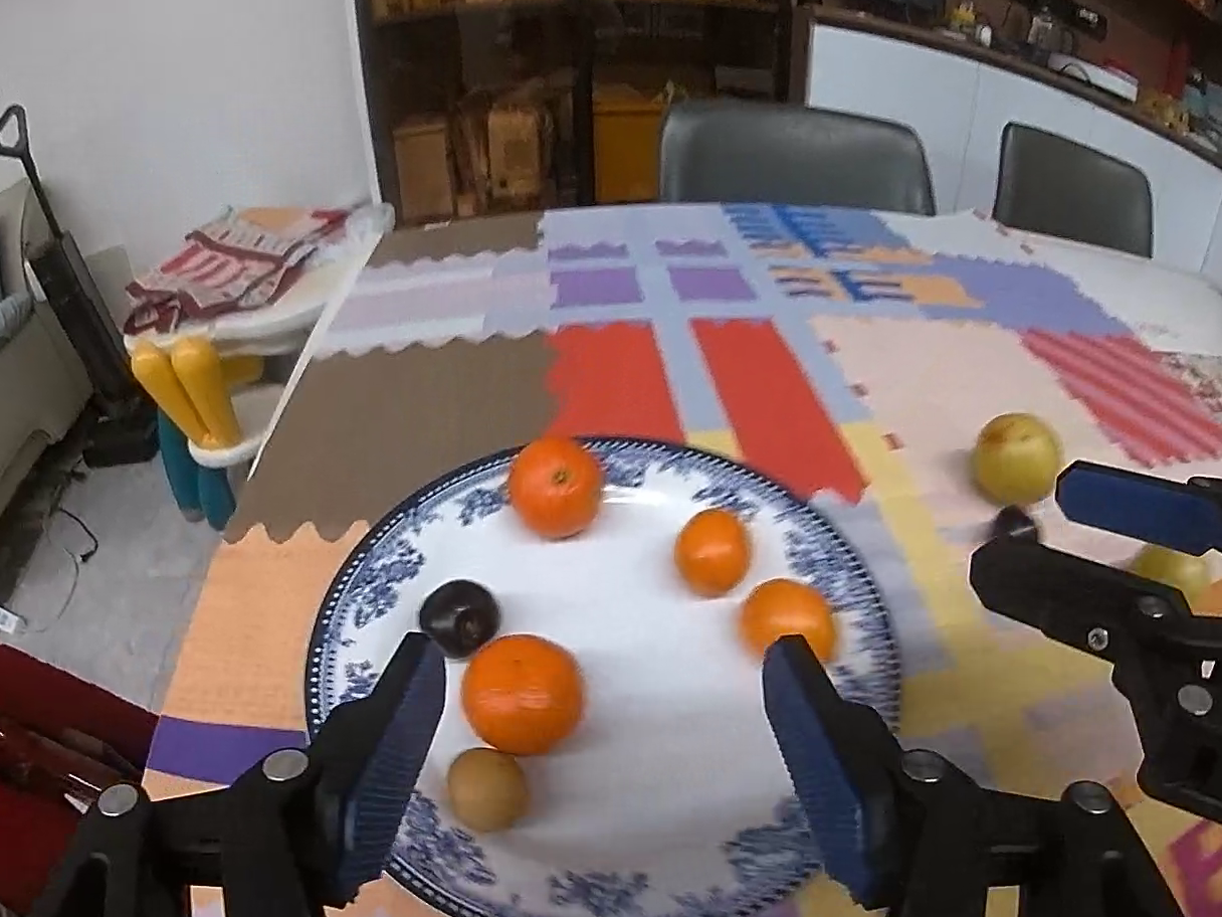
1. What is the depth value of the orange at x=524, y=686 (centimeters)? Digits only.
17.7
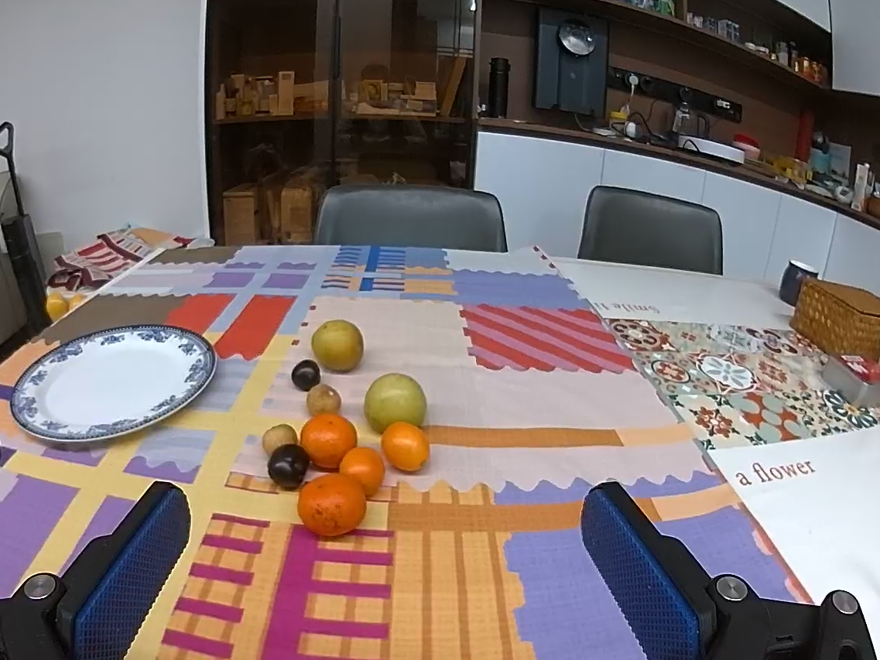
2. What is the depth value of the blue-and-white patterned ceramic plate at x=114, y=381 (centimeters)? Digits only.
41.4
